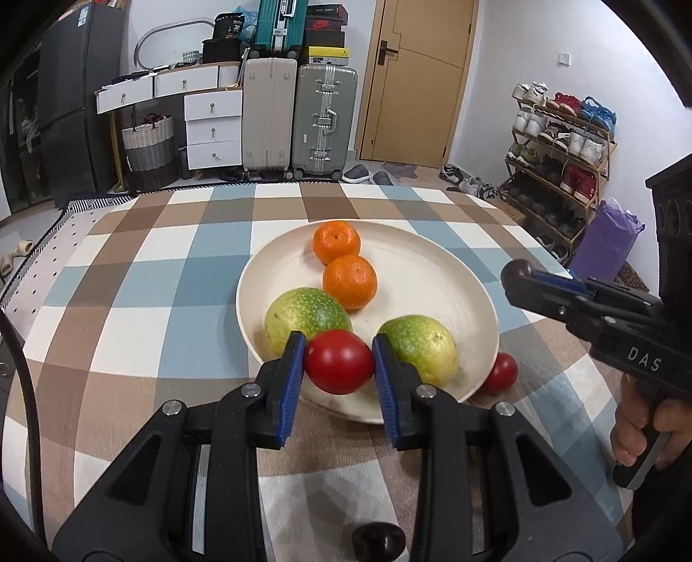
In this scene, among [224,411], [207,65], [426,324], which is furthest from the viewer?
[207,65]

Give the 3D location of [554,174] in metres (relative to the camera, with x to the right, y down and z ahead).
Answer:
(1.383, -0.617, 1.198)

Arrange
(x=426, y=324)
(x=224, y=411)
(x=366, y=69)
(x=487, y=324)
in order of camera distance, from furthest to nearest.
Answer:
(x=366, y=69)
(x=487, y=324)
(x=426, y=324)
(x=224, y=411)

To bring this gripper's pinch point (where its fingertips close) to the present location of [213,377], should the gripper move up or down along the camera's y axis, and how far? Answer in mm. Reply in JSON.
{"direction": "down", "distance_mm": 42}

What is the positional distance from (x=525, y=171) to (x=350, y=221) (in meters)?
1.842

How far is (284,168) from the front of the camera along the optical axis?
1824 mm

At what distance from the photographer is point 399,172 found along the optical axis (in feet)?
7.602

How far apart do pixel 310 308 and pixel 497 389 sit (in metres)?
0.156

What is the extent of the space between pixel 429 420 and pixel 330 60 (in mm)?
2173

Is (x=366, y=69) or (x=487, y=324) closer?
(x=487, y=324)

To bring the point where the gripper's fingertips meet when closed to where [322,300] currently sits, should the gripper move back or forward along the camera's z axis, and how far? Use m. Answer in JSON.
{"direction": "forward", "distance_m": 0.039}

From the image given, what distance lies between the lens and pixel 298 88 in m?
1.437

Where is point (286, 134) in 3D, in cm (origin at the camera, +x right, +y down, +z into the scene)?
(-36.4, -96.6, 167.8)

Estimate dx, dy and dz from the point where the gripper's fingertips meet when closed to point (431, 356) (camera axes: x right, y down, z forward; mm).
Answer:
(55, 15, 13)

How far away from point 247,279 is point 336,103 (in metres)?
1.738

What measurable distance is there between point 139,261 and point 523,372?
42.2 cm

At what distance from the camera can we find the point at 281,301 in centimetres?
16.9

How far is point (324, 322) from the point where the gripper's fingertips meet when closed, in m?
0.029

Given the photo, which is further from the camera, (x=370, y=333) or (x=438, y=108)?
(x=438, y=108)

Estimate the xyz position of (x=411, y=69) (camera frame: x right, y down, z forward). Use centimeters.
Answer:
(70.0, -193.4, 194.5)

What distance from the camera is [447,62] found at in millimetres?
1916

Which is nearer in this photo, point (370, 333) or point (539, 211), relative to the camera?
point (370, 333)

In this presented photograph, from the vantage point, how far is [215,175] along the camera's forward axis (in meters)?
1.766

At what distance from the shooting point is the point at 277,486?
0.378ft

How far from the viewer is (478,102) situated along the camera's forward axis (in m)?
2.124

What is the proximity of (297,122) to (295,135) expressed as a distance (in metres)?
0.093

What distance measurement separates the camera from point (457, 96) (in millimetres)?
2212
